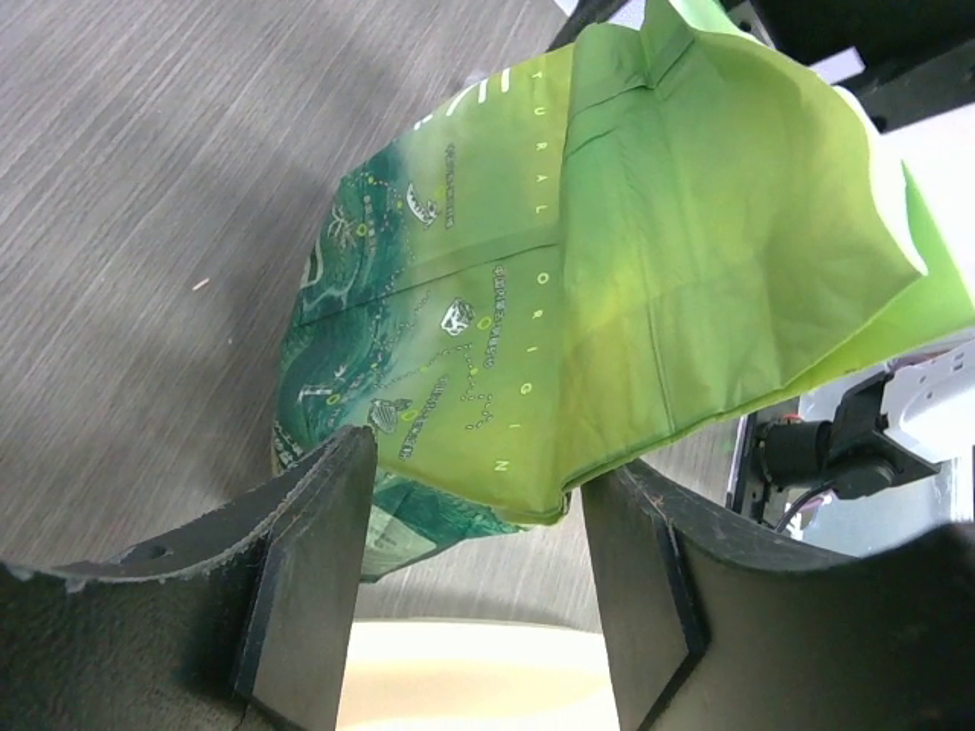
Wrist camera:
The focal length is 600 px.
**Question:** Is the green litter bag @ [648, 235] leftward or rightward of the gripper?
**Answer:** right

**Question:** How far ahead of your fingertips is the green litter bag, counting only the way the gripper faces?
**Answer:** 34 millimetres

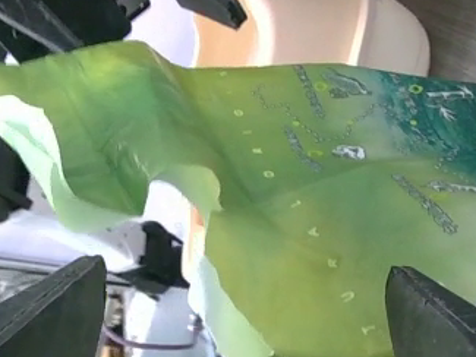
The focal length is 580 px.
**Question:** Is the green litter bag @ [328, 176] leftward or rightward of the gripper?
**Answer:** right

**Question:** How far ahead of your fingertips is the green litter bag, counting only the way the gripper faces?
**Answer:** 49 millimetres

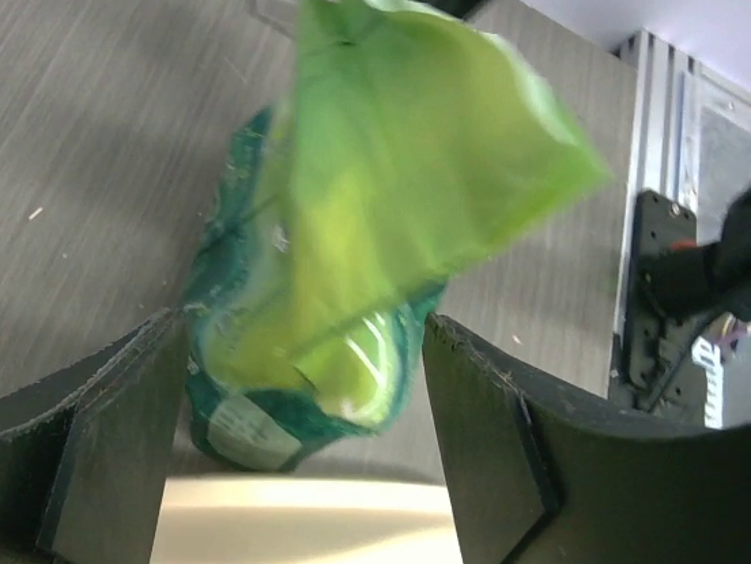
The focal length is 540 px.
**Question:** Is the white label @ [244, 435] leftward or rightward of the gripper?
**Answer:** left

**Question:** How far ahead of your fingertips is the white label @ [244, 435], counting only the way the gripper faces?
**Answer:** 24 millimetres

